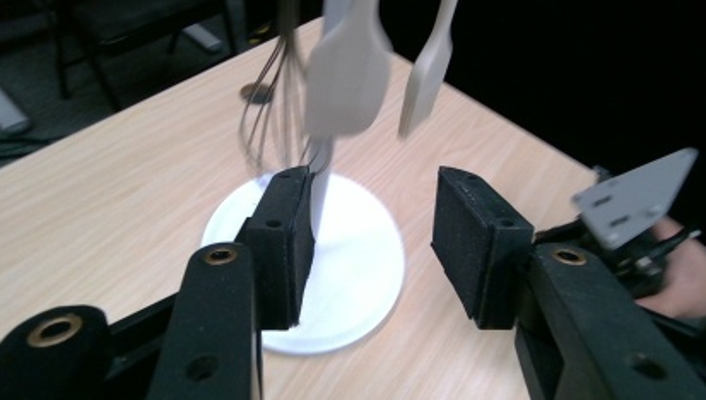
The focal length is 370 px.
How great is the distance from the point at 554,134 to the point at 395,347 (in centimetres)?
110.1

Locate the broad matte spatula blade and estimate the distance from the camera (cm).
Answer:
[347,74], 19.0 cm

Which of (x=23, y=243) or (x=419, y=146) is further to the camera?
(x=419, y=146)

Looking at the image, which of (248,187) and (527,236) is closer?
(527,236)

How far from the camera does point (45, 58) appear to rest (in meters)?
1.34

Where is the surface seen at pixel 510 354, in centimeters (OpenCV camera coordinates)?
(15.6, 15.4, 36.9)

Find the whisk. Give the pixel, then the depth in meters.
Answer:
[270,96], 0.508 meters

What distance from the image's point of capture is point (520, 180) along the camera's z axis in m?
0.52

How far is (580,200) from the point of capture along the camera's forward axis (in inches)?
11.37

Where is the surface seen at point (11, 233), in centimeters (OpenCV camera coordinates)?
(-32.8, 3.2, 35.1)

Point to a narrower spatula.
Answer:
[426, 77]

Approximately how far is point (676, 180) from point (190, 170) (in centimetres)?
44.2

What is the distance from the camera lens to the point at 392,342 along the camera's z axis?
0.35 m

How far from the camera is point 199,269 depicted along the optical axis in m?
0.07

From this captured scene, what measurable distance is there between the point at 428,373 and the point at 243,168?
0.30 meters

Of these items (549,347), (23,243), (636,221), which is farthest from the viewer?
(23,243)

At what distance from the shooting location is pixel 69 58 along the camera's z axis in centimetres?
126.0

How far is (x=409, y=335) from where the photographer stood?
36.2 cm

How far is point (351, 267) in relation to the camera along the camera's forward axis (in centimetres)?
38.2
